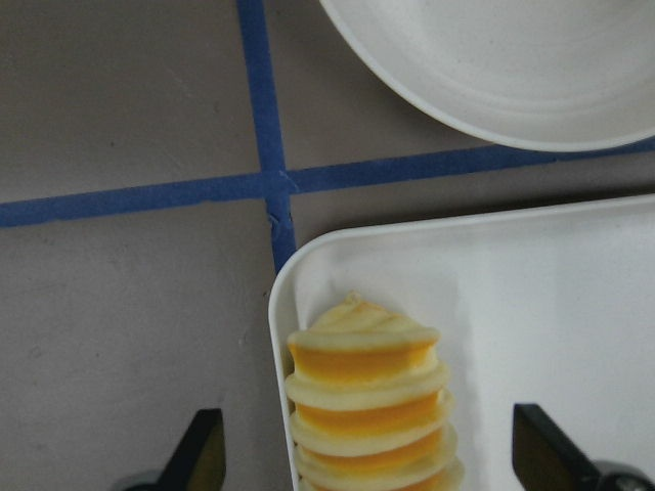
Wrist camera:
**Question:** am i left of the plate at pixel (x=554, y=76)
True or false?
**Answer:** true

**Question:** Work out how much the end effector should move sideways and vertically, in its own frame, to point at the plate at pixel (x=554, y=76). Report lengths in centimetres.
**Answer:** It's 7.5 centimetres right and 12.0 centimetres up in the gripper's frame.

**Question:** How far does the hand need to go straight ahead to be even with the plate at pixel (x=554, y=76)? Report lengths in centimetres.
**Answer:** Roughly 3.7 centimetres ahead of the tips.

